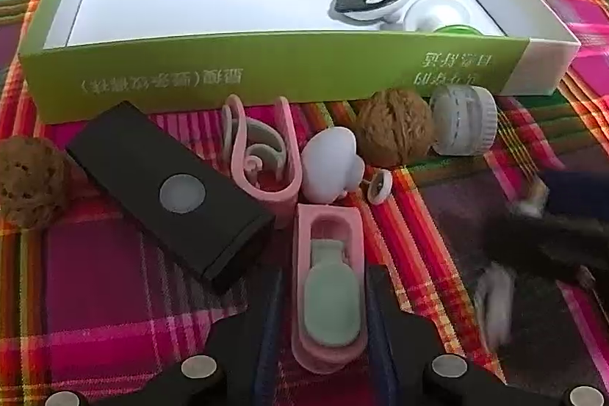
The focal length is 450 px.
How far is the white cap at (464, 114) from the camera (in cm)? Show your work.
Real span ≈ 2.7 cm
Opposite edges: (464, 84), (464, 156)
Apparent span = 156 - 84 = 72 px
Distance = focal length · real span / apparent span = 450 · 2.7 / 72 = 16.9 cm
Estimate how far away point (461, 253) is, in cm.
14.7
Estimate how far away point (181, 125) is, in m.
0.164
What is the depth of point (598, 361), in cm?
12.5
